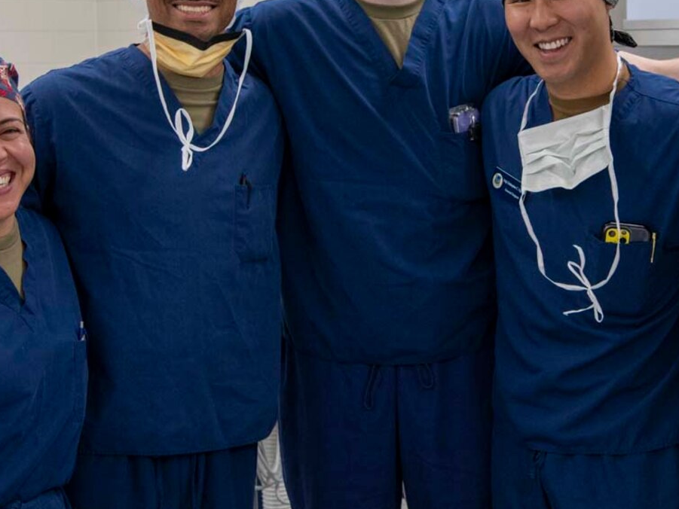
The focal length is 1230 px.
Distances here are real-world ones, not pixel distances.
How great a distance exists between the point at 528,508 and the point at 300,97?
886mm

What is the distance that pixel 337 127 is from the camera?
7.77 ft

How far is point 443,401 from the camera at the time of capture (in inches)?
92.3

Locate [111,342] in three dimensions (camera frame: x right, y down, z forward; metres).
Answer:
(-0.39, 0.15, 2.17)

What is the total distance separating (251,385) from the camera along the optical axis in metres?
2.22

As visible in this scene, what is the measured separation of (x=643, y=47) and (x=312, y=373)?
2677 mm

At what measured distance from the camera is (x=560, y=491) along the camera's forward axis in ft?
6.83

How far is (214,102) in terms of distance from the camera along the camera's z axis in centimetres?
227

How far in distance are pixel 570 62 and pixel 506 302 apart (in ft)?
1.47

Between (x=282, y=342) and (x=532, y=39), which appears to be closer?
(x=532, y=39)

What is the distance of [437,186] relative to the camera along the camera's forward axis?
2.31 m

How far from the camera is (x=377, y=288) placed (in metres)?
2.33

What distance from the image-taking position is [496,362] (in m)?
2.22

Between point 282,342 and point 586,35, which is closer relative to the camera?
point 586,35

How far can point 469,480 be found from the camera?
234 centimetres

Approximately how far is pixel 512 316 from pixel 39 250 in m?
0.80

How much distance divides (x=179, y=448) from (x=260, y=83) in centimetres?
70

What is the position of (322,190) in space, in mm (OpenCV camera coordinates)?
(-32, -124, 2371)

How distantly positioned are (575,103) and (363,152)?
0.45 metres

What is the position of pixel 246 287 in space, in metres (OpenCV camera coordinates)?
(-0.16, 0.06, 2.22)
